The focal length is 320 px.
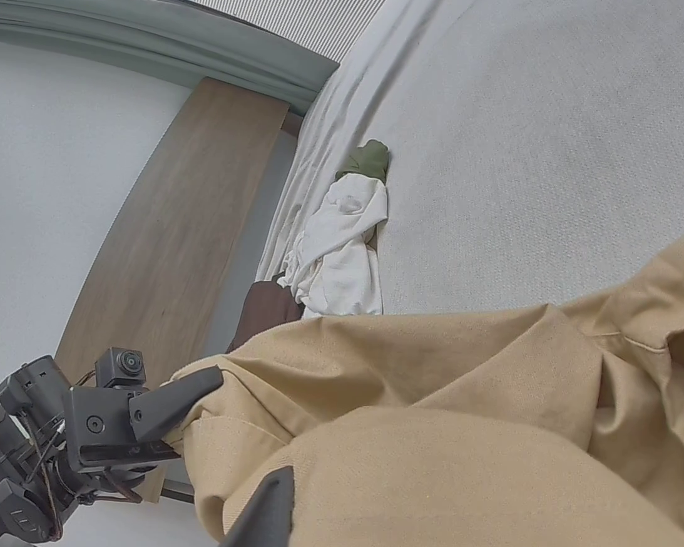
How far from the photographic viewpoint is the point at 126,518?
24.55 inches

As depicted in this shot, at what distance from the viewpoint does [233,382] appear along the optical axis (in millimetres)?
156

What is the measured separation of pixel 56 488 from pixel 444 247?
1.260 ft

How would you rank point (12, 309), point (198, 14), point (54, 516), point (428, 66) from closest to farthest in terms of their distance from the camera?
point (54, 516), point (428, 66), point (12, 309), point (198, 14)

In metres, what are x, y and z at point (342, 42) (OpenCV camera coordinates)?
(0.023, -0.876, 1.103)

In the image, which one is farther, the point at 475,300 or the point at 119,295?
the point at 119,295

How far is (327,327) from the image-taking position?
206 millimetres

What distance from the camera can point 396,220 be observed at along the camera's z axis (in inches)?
13.81

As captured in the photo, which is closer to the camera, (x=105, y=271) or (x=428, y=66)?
(x=428, y=66)

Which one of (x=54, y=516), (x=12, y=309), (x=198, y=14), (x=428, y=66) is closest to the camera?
(x=54, y=516)

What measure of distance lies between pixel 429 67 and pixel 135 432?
0.507 m

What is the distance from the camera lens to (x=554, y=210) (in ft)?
0.601

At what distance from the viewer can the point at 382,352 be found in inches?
7.07

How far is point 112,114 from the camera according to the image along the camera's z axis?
1.012 metres

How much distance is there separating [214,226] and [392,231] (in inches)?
30.70

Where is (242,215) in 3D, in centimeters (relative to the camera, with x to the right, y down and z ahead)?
(-32.4, -19.4, 103.0)

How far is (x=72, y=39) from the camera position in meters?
0.903

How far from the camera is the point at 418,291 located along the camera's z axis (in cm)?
27.8

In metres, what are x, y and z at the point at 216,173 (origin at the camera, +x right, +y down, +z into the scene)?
(-0.423, -0.353, 1.045)

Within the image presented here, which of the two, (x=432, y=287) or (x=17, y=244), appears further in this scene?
(x=17, y=244)

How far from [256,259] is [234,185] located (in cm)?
27.2

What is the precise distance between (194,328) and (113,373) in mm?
708

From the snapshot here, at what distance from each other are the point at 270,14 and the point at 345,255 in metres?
1.198
